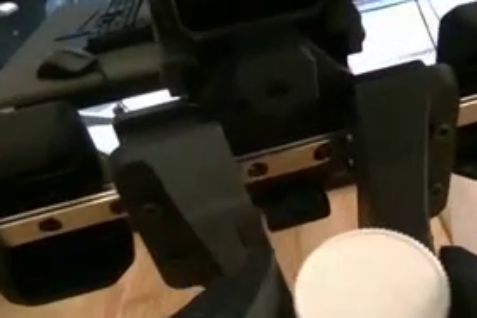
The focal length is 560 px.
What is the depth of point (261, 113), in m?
0.160
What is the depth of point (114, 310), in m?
0.548
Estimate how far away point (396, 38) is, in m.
3.165
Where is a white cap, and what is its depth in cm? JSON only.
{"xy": [372, 298], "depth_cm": 9.4}
